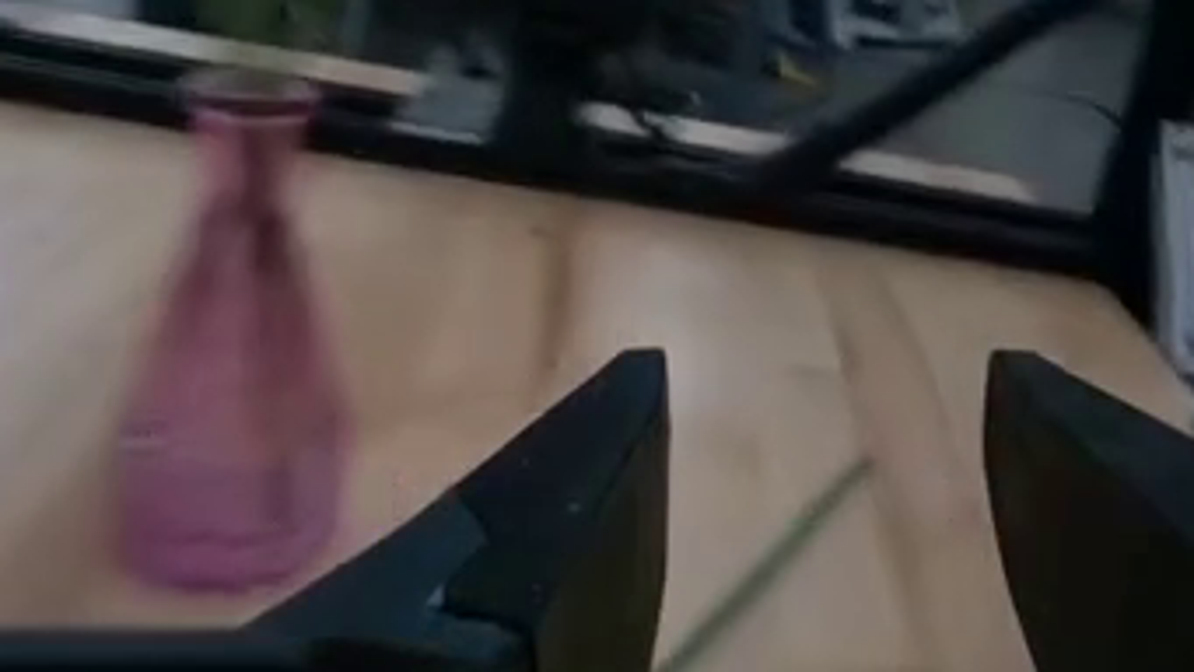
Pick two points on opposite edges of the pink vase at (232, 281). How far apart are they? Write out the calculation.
Actual size: about 15.1 cm
Endpoints: (232, 71), (232, 589)
Size in pixels = 589 - 71 = 518 px
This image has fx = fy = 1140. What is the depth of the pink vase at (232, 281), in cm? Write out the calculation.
Distance = focal length * actual size / size in pixels = 1140 * 15.1 / 518 = 33.2 cm
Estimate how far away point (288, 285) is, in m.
0.324
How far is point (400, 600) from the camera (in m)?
0.060
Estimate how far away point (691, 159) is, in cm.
71.1
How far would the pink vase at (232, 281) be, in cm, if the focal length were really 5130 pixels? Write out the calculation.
Distance = focal length * actual size / size in pixels = 5130 * 15.1 / 518 = 149.5 cm
